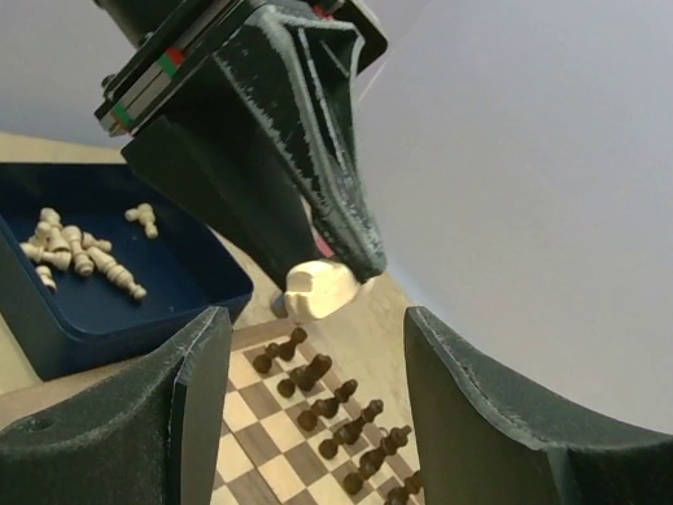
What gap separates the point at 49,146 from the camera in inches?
23.29

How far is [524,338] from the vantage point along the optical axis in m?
0.708

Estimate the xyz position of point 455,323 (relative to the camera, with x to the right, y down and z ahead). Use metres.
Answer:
(0.161, 0.097, 0.770)

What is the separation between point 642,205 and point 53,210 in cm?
60.2

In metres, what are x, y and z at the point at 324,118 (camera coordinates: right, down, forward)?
(-0.004, -0.040, 0.170)

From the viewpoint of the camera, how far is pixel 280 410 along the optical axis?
1.483ft

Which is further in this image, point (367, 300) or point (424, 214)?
point (424, 214)

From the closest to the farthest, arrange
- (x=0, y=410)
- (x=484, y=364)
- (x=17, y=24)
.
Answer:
1. (x=484, y=364)
2. (x=0, y=410)
3. (x=17, y=24)

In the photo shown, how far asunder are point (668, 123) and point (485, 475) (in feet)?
2.140

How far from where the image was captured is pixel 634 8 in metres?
0.632

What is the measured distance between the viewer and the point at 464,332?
0.762 metres

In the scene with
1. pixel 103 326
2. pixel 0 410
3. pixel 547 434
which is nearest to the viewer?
pixel 547 434

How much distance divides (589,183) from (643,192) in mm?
59

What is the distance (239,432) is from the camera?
412mm

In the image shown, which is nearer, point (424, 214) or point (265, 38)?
point (265, 38)

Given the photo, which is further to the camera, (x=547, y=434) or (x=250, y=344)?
(x=250, y=344)

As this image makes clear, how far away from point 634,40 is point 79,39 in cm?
59.8

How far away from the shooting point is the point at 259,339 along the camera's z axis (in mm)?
503

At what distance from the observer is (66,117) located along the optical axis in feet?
2.043

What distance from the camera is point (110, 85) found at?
17.4 cm

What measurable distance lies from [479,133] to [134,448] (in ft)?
2.435

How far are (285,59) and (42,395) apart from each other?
0.967ft

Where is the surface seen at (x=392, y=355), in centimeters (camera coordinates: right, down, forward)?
(6.4, 11.9, 65.4)
